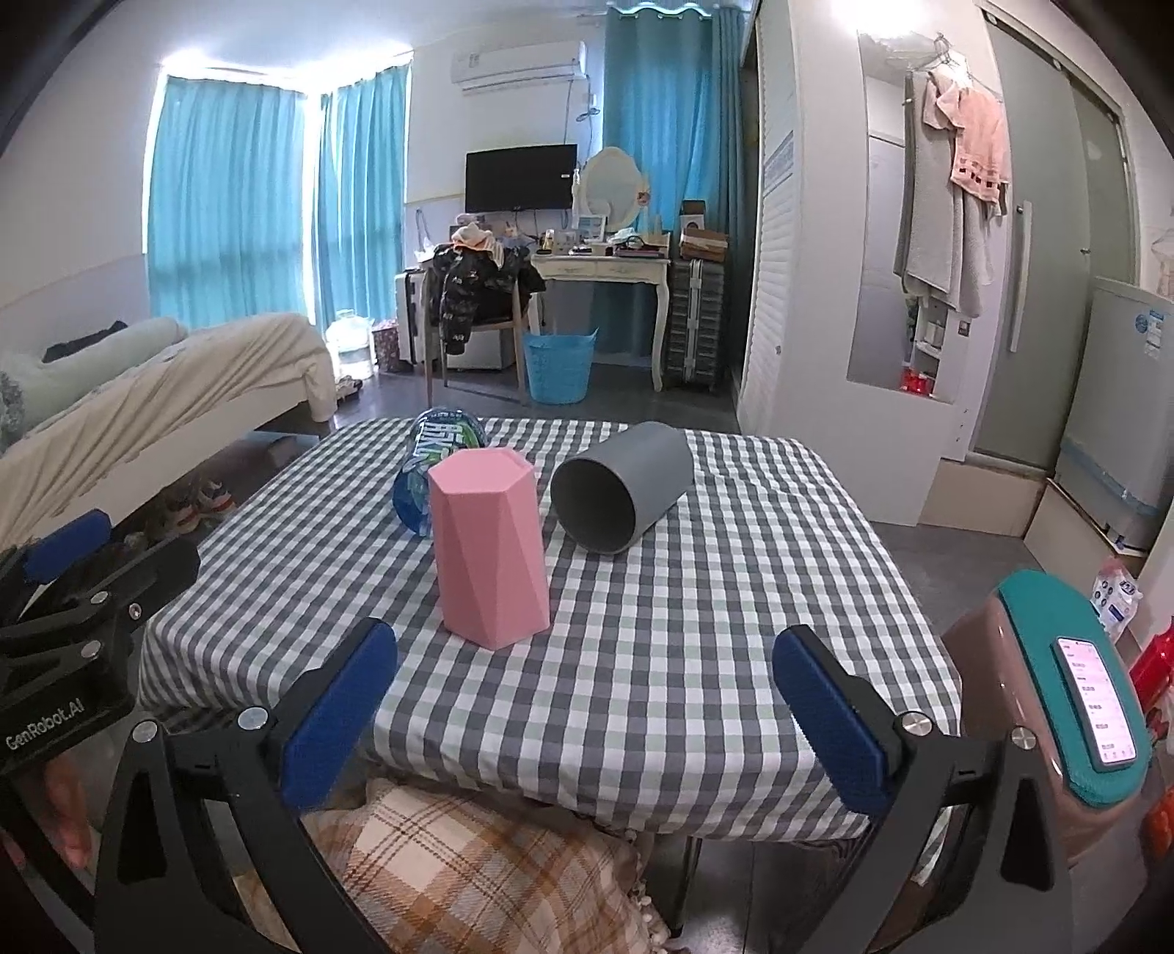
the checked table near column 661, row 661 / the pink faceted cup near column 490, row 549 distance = 11 centimetres
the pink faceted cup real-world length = 11 centimetres
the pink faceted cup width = 6 centimetres
